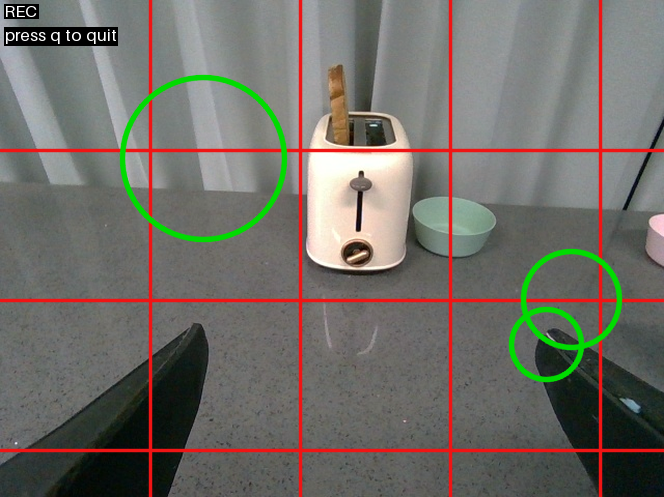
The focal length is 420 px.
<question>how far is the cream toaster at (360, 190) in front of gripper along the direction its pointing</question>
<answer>0.367 m</answer>
